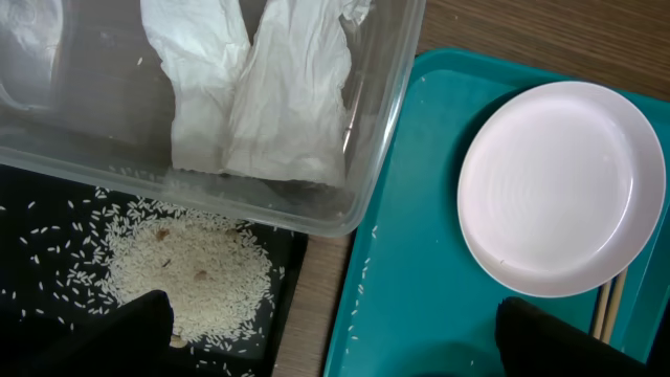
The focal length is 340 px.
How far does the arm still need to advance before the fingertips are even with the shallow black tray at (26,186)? Close to 7.0 in.
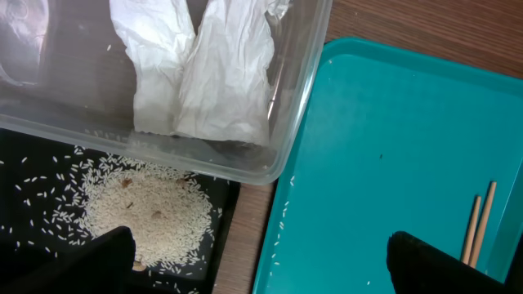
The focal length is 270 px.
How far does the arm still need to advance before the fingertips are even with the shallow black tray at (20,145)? Close to 7.0 in.
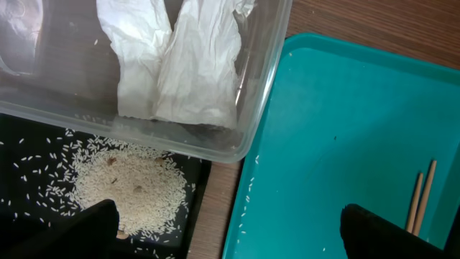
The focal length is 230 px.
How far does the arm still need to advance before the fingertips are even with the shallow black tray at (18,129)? Close to 7.0 in.
